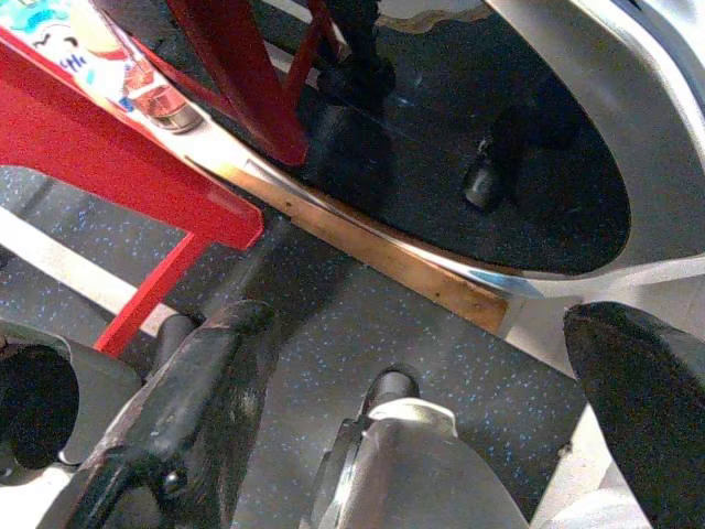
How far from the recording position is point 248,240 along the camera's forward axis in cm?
64.3

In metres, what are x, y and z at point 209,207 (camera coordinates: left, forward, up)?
(0.169, 0.521, 0.062)

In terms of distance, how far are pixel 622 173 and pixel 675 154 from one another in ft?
0.069

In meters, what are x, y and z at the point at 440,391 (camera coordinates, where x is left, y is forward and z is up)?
(-0.118, 0.606, -0.179)

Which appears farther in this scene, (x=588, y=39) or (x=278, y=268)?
(x=278, y=268)

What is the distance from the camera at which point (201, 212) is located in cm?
51.3

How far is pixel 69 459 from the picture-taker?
1.074 feet

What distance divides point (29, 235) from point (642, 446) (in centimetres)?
84.1

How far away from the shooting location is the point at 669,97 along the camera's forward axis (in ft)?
0.477

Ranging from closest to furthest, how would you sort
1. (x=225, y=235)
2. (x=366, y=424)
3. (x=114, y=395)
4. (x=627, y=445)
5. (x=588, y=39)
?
(x=627, y=445) < (x=588, y=39) < (x=366, y=424) < (x=114, y=395) < (x=225, y=235)

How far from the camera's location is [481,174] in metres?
0.585

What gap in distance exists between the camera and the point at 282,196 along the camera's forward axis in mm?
736

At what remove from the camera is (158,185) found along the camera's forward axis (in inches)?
16.86

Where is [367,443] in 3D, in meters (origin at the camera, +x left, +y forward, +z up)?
(-0.007, 0.214, -0.088)

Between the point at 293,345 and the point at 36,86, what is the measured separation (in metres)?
0.434

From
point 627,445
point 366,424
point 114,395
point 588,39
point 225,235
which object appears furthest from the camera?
point 225,235

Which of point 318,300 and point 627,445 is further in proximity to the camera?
point 318,300

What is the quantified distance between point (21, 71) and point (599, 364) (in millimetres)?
350

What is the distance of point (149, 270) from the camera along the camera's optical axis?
671 mm

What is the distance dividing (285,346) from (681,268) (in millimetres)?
491

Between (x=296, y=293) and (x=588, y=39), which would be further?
(x=296, y=293)

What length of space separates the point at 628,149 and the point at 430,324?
470 millimetres

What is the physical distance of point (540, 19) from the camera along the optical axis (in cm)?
13.5
